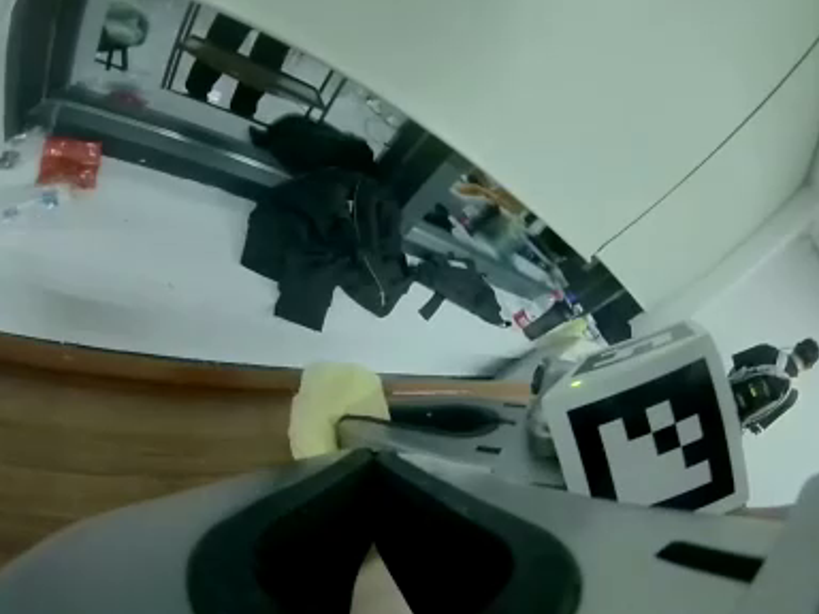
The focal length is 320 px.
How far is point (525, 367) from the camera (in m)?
1.150
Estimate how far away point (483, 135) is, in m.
0.617
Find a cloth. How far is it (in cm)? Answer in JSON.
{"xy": [333, 401], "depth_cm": 18.6}
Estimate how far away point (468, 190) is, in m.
1.497
